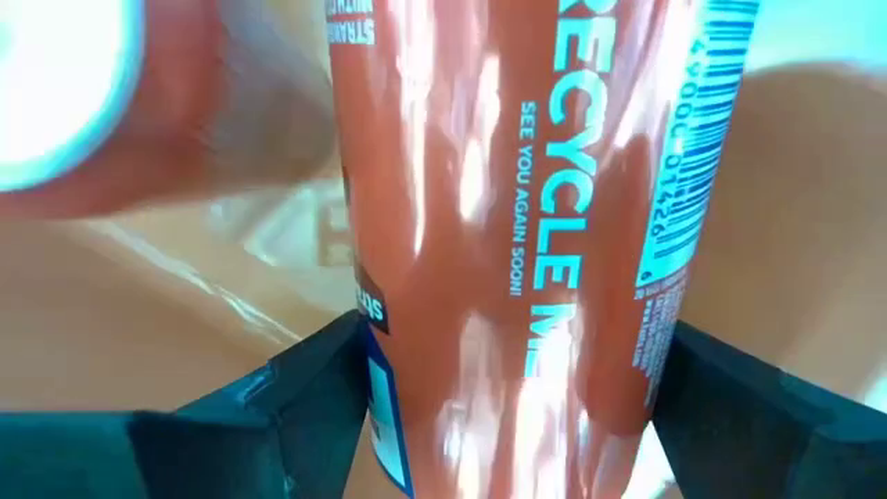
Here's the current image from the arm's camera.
What distance lies between the red can at column 513, row 208 and the tips of the gripper?

Around 2.1 inches.

